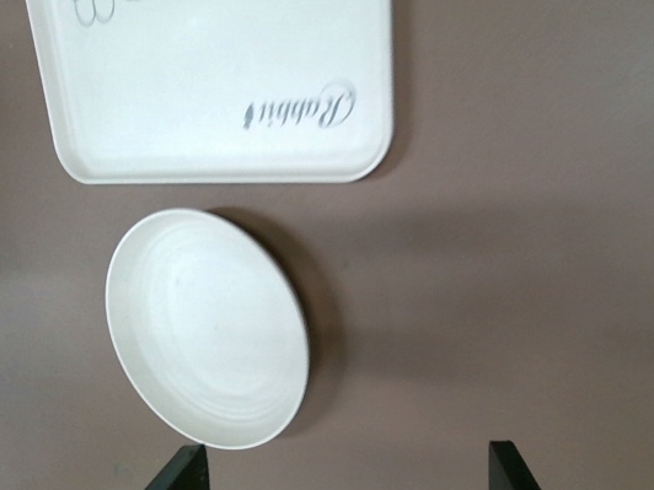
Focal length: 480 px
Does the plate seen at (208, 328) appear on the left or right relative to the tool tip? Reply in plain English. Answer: In the photo, the plate seen at (208, 328) is found to the left of the gripper.
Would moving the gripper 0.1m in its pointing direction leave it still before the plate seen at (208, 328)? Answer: yes
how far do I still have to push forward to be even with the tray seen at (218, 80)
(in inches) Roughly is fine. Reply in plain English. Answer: The remaining forward travel before the fingers are even with the tray seen at (218, 80) is 8in.
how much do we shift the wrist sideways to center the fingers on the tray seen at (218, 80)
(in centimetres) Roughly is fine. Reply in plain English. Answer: The off-center distance of the tray seen at (218, 80) from the gripper centerline is 10cm left.
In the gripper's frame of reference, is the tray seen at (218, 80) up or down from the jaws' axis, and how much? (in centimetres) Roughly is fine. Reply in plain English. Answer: The TCP, moving up or down in the end effector's frame to center on the tray seen at (218, 80), needs to go 18cm up.
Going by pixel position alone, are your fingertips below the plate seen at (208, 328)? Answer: Yes.
